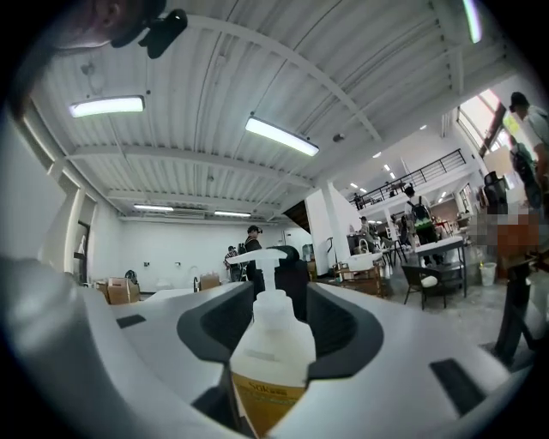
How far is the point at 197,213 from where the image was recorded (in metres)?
4.134

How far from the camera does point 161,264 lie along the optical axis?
3.341 m

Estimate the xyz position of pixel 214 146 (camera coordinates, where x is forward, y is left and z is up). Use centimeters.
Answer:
(195.7, 112.1, 129.9)

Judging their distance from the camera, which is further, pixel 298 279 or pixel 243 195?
pixel 243 195

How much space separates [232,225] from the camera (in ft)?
15.995

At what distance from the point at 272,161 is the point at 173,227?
399.3 centimetres

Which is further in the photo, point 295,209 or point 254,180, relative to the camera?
point 295,209

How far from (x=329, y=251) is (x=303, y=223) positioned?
1988 millimetres

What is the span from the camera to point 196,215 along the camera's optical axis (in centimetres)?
411.8

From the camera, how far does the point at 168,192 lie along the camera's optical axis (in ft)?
9.652

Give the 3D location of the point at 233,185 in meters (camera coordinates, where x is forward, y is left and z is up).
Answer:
(3.290, 1.177, 0.920)

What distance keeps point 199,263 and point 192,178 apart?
9.613 ft

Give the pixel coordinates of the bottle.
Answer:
[274, 344]

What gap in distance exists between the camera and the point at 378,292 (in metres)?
1.529

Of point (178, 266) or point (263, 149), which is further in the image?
point (178, 266)

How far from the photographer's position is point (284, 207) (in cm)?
454.9

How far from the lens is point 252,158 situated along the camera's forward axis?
2.434m

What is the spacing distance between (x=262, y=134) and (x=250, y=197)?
8.714 feet
